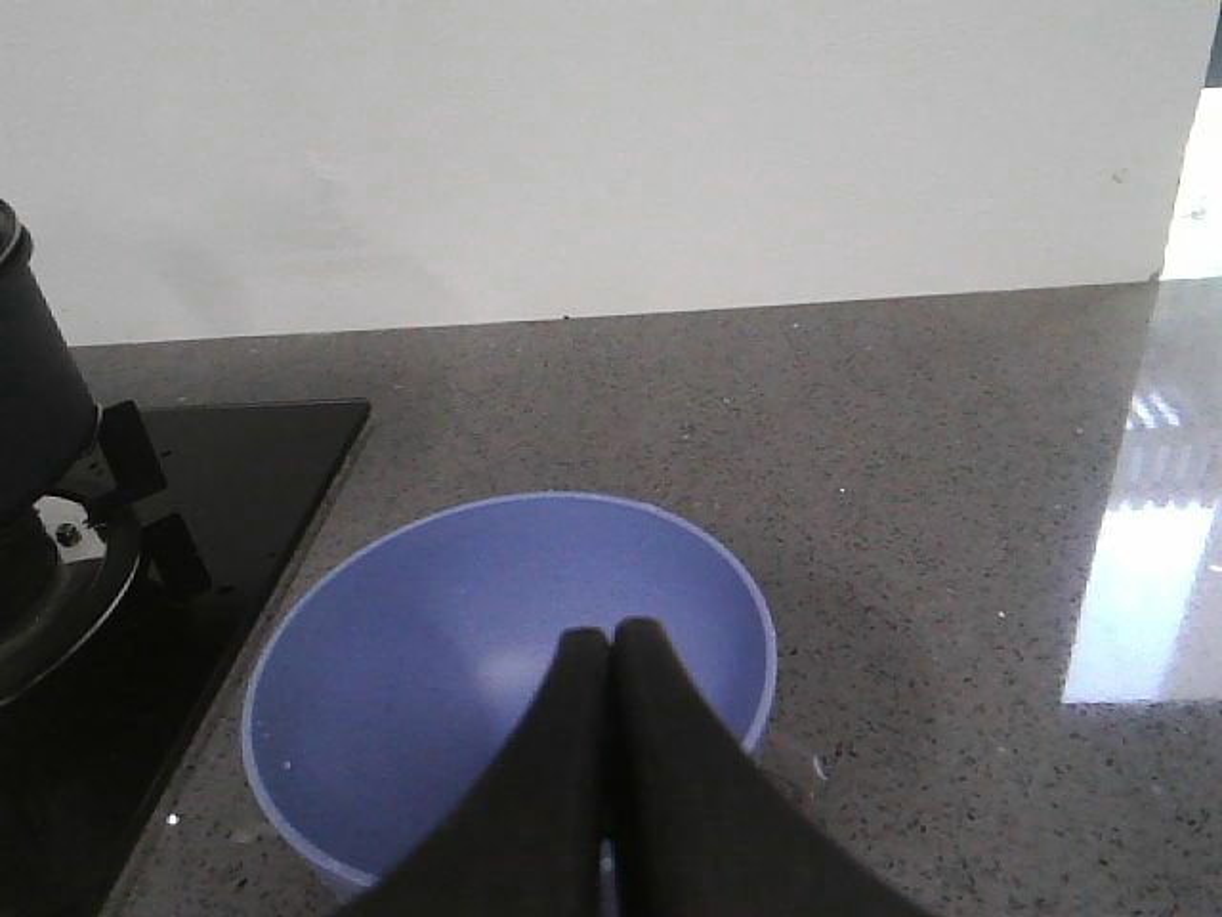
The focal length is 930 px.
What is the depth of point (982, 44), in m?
0.503
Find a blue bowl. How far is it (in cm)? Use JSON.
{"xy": [396, 679], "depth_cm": 30.7}
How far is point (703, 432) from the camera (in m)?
0.487
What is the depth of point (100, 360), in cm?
62.4
